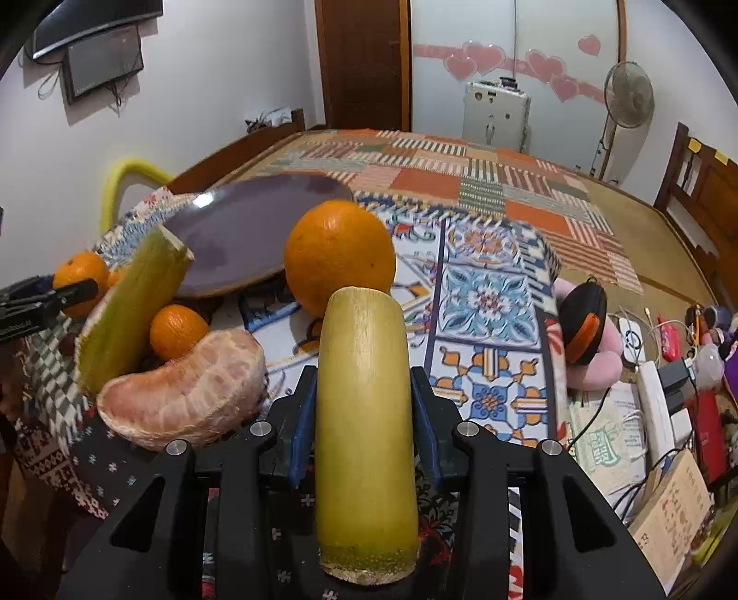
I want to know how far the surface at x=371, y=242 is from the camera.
about 13.4 cm
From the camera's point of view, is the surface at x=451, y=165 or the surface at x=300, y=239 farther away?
the surface at x=451, y=165
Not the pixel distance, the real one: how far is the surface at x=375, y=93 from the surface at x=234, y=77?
about 128.9 cm
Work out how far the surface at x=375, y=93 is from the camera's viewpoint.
about 202.7 cm
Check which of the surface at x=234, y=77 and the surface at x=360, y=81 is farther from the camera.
the surface at x=360, y=81
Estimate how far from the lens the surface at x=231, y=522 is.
about 4.3 cm
